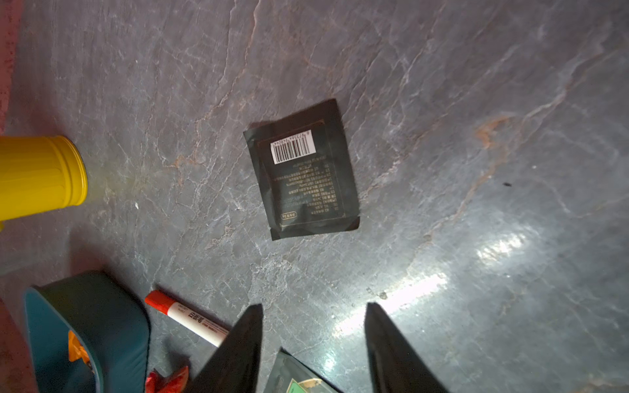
How far back from the lens is the black sachet located at column 301, row 169?
A) 82 centimetres
B) 38 centimetres
C) 17 centimetres
C
What's the depth of the spot at pixel column 94, row 247 in this frame?
A) 12 centimetres
B) 53 centimetres
C) 33 centimetres
D) 20 centimetres
C
Estimate the camera's range to the spot at pixel column 544, row 285.
A) 13 centimetres
B) 9 centimetres
A
If you measured straight from the spot at pixel column 510, row 46 to the black sachet located at column 301, row 169 with a ruler, what would you get?
A) 14 centimetres
B) 6 centimetres
C) 3 centimetres
A
dist the spot at pixel column 389, row 63 to the spot at pixel column 544, row 285?
A) 8 centimetres
B) 16 centimetres
B
